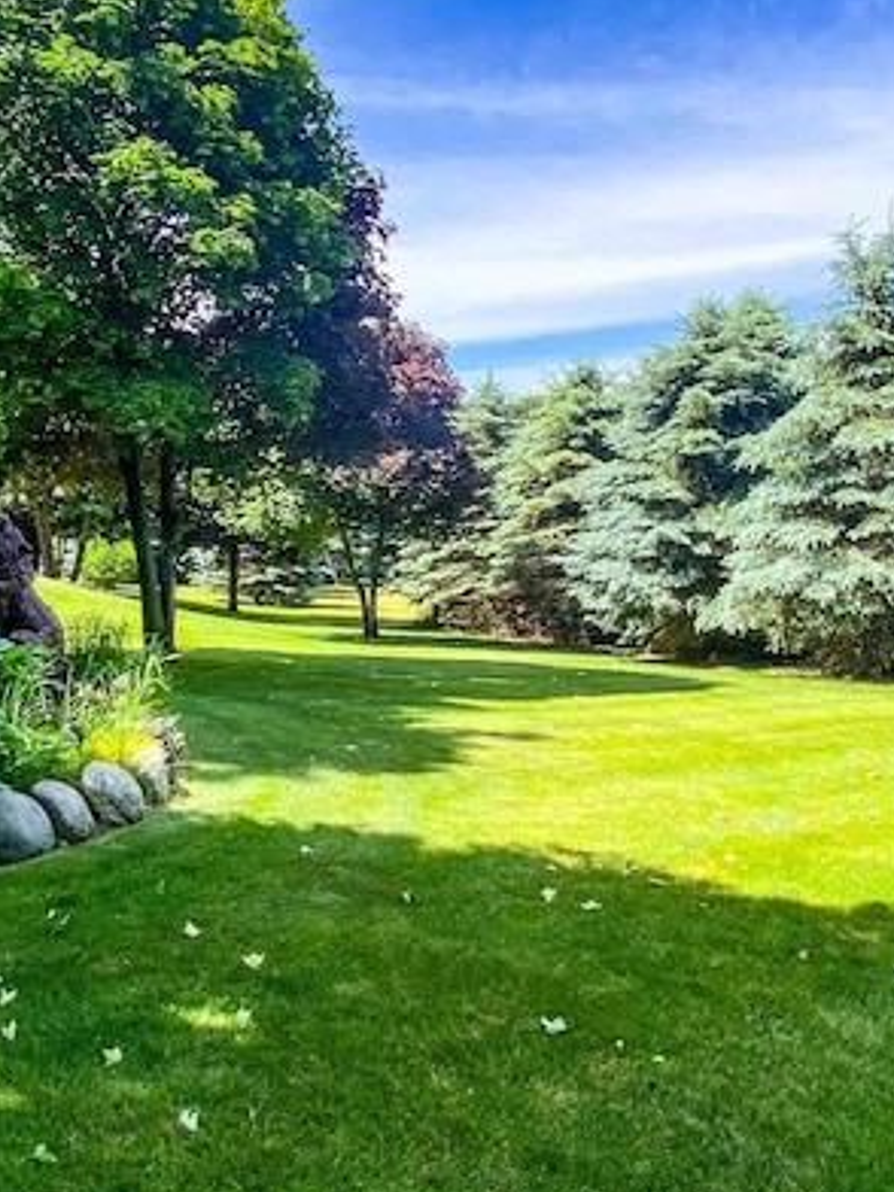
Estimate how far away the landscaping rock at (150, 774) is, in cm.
563.9
